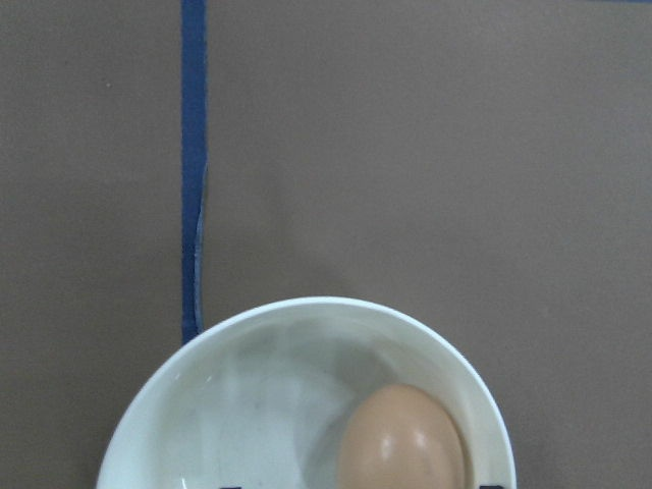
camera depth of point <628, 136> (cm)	20
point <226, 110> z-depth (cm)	19
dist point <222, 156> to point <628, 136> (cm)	17
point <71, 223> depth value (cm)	18
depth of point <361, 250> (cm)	19
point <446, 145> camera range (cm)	19
